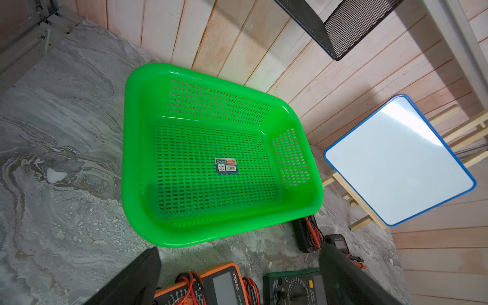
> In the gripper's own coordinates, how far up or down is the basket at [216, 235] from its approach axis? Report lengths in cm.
Down: 9.7cm
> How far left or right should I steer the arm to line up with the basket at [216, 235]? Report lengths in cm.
Left: 3.0cm
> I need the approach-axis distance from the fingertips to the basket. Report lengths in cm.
9.1cm
